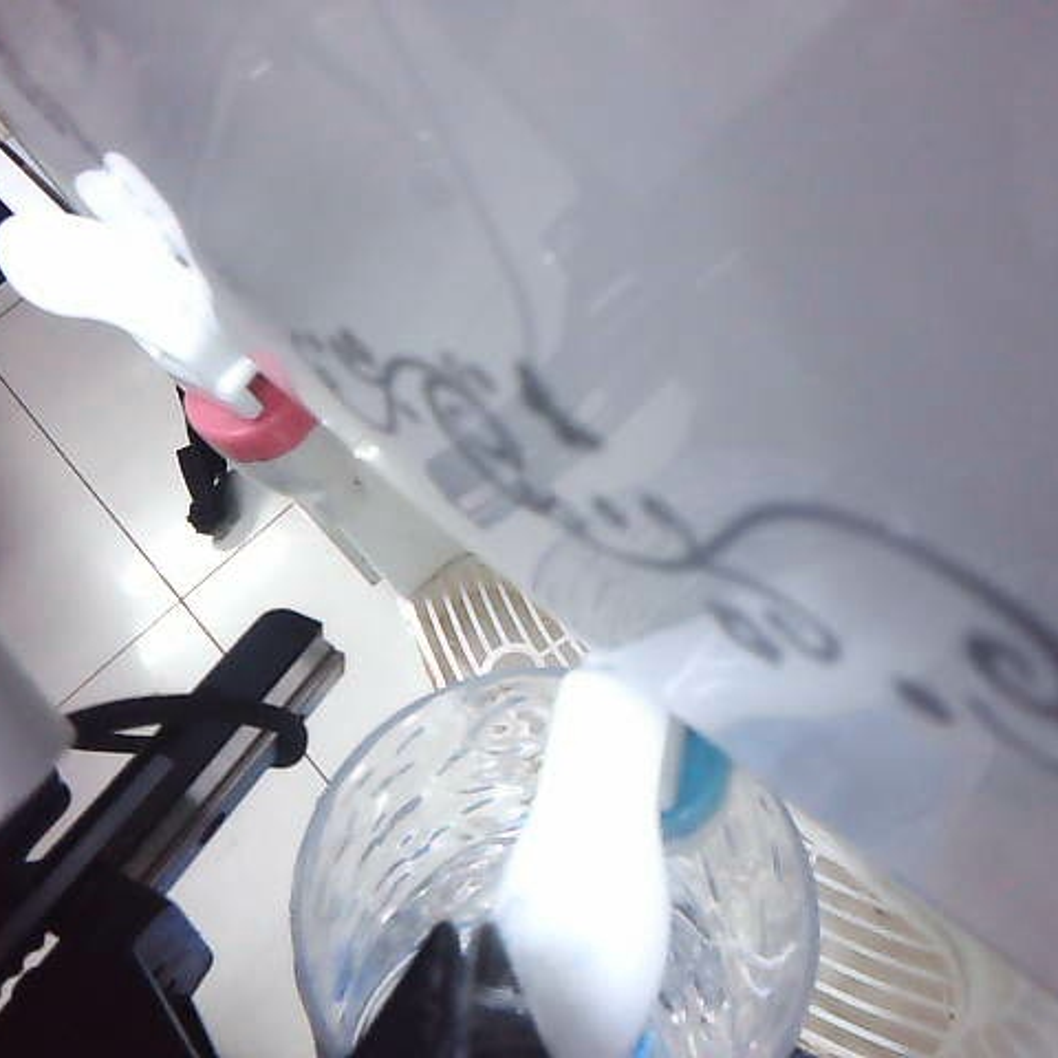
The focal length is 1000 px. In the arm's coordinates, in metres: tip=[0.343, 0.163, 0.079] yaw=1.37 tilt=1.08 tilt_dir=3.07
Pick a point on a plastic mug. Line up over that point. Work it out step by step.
Plastic mug: pixel (411, 849)
Going straight down, the gripper lands at: (496, 936)
Offset right in the image ≈ -0.039 m
Offset up in the image ≈ 0.025 m
Image right, in the arm's axes = (cos(yaw), sin(yaw)) = (cos(1.37), sin(1.37)) = (0.199, 0.980)
Image up, in the arm's axes = (-sin(yaw), cos(yaw)) = (-0.980, 0.199)
Move = offset right × image right + offset up × image up = -0.039 × (0.199, 0.980) + 0.025 × (-0.980, 0.199) = (-0.032, -0.033) m
Goal = tip + move = (0.343, 0.163) + (-0.032, -0.033) = (0.311, 0.130) m
Distance to move = √((-0.032)² + (-0.033)²) = 0.046 m
Lined up already (within 0.02 m)? 0.046 ≥ 0.02, so no
